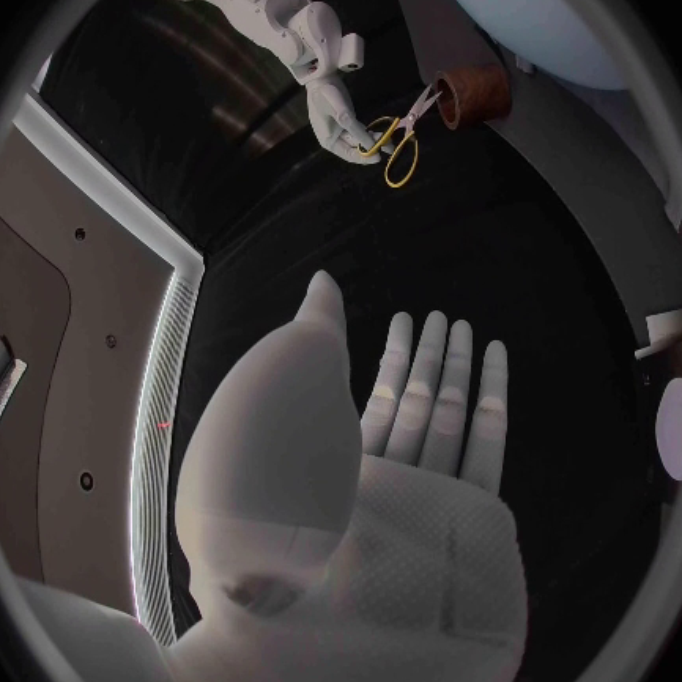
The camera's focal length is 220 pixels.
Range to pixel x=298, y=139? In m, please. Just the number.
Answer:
1.038
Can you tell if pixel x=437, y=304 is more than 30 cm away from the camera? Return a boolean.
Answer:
True
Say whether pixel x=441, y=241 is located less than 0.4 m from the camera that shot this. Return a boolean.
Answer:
False
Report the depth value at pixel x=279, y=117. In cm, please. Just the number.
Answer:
90.9
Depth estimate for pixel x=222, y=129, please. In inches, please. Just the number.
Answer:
34.1
